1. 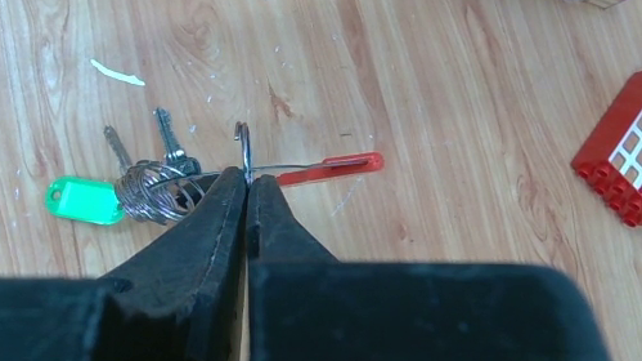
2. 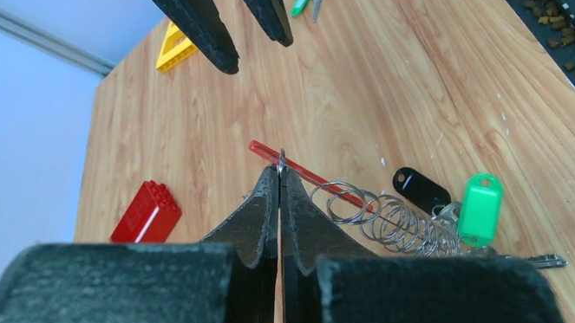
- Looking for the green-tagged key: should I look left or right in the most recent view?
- Right.
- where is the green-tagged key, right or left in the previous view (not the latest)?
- Left.
